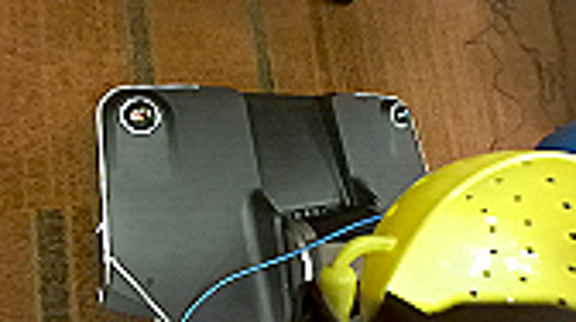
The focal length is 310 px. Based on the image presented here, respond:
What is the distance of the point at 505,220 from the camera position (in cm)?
14.8

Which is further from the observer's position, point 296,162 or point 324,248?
point 296,162

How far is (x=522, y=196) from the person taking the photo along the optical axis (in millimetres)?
143

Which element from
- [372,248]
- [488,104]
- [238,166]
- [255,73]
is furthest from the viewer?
[488,104]

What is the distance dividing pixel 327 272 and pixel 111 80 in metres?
0.75

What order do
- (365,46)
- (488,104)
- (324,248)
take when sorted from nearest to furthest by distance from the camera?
(324,248), (365,46), (488,104)

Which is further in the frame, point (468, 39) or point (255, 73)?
point (468, 39)

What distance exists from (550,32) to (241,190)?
7.255 feet

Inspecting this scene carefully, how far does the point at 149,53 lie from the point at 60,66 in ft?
0.62

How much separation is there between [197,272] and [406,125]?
54.2 cm

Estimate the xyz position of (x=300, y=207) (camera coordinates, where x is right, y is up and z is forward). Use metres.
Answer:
(0.022, -0.083, 0.561)

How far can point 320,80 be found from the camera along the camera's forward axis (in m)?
1.00

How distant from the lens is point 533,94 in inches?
63.29

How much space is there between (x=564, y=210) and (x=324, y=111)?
53.2 cm

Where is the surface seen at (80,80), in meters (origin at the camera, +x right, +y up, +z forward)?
(-0.459, 0.179, 0.689)

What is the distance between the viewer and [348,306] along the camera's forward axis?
139 millimetres

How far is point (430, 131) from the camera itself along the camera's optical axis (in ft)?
3.96

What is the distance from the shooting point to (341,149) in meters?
0.62

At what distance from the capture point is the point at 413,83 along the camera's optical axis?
1202 mm

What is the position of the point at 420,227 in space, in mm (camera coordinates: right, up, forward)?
(55, -28, 130)

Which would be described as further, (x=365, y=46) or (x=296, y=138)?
(x=365, y=46)

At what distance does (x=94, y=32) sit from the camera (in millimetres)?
715

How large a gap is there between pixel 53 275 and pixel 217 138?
45.9 cm
